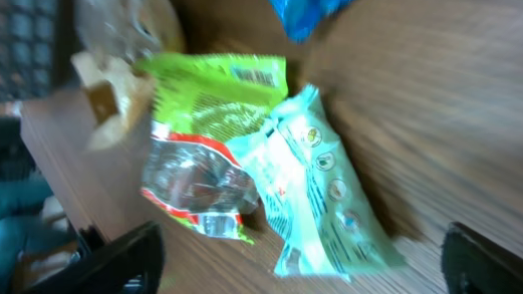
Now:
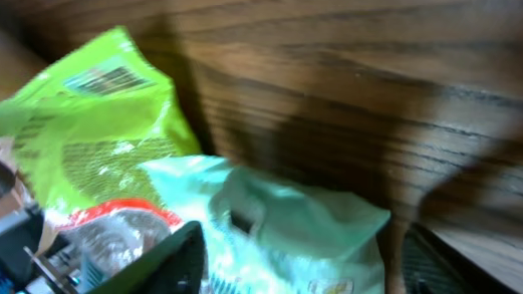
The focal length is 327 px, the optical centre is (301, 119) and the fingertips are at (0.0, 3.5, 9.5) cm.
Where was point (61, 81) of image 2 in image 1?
[229, 63]
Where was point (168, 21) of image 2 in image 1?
[299, 66]
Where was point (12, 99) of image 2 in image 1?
[188, 57]
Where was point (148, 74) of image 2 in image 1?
[280, 84]
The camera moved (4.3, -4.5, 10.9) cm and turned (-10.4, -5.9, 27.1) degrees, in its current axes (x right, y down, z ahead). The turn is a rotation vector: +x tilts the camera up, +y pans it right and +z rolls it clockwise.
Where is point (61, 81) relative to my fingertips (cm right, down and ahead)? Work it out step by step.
In image 1: (229, 63)
Lens distortion: small
Corrected for the turn = (229, 63) rotated by (10.4, 5.9, -27.1) degrees = (229, 36)
Shift in x = 229 - 61 = 168 px
Pixels from centre = 229 - 301 = -72 px
Depth = (focal length * move right - pixels from centre * move ahead) / shift = (327 * 4.3 - (-72) * 10.9) / 168 = (1406.1 - (-784.8)) / 168 = 2190.9 / 168 = 13.0 cm
Right of the camera = (x - centre x) * depth / focal length = (61 - 301) * 13.0 / 327 = -9.5 cm
Down from the camera = (y - centre y) * depth / focal length = (81 - 119) * 13.0 / 327 = -1.5 cm
From the fingertips = (right, down, depth) - fingertips = (-9.5, -1.5, 13.0) - (0.0, 3.5, 9.5) = (-9.5, -5.0, 3.5) cm
If I closed now, would that point be between the fingertips? no
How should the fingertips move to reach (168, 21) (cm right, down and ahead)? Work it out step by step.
In image 1: (299, 66)
Lens distortion: small
Corrected for the turn = (299, 66) rotated by (10.4, 5.9, -27.1) degrees = (293, 4)
Shift in x = 293 - 168 = 125 px
Pixels from centre = 293 - 301 = -8 px
Depth = (focal length * move right - pixels from centre * move ahead) / shift = (327 * 4.3 - (-8) * 10.9) / 125 = (1406.1 - (-87.2)) / 125 = 1493.3 / 125 = 11.9 cm
Right of the camera = (x - centre x) * depth / focal length = (168 - 301) * 11.9 / 327 = -4.8 cm
Down from the camera = (y - centre y) * depth / focal length = (21 - 119) * 11.9 / 327 = -3.6 cm
From the fingertips = (right, down, depth) - fingertips = (-4.8, -3.6, 11.9) - (0.0, 3.5, 9.5) = (-4.8, -7.1, 2.4) cm
If I closed now, would that point be between the fingertips? no
